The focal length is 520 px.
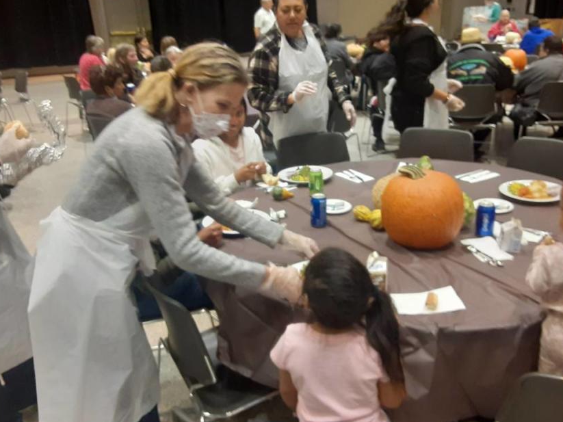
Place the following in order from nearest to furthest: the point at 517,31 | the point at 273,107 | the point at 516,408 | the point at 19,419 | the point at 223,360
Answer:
the point at 516,408 → the point at 223,360 → the point at 19,419 → the point at 273,107 → the point at 517,31

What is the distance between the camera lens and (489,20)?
34.0 feet

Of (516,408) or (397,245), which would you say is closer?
(516,408)

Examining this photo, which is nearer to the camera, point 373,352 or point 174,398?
point 373,352

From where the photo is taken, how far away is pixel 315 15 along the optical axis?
1376 cm

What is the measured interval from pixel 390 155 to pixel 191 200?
436cm

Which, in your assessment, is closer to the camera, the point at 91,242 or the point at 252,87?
the point at 91,242

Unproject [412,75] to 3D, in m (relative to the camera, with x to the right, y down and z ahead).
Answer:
(0.89, -0.92, 3.55)

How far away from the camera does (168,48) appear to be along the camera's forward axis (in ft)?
23.5

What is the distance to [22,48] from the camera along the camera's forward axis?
1253cm

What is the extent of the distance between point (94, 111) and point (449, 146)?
9.61 feet

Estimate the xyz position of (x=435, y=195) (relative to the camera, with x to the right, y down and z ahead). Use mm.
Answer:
(528, -54, 1783)

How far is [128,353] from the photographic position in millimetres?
1684

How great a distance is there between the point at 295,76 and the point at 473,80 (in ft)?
8.72

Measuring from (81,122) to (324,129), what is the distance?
610 centimetres

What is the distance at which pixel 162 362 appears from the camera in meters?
2.83

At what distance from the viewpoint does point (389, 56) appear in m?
5.85

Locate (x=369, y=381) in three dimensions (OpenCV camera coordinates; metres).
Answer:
(0.24, 0.45, 1.38)

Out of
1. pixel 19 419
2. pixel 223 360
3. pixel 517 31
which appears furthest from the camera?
pixel 517 31

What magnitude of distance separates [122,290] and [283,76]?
6.65 ft

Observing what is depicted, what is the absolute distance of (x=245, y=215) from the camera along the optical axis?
1.94 metres

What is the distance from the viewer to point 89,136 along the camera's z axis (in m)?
7.60

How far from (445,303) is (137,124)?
41.1 inches
